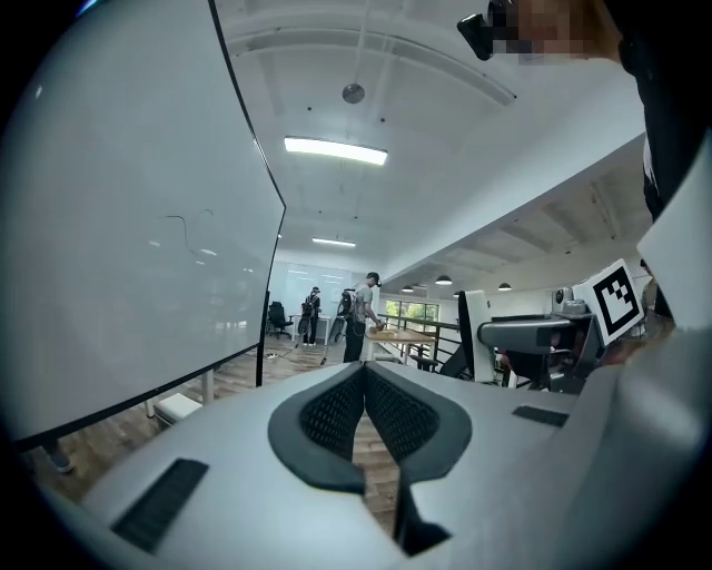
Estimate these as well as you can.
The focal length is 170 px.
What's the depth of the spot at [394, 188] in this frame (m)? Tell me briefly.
Its depth is about 3.41 m.
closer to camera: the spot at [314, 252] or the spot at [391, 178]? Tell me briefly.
The spot at [391, 178], it seems.
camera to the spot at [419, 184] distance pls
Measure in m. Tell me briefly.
Roughly 3.14 m.
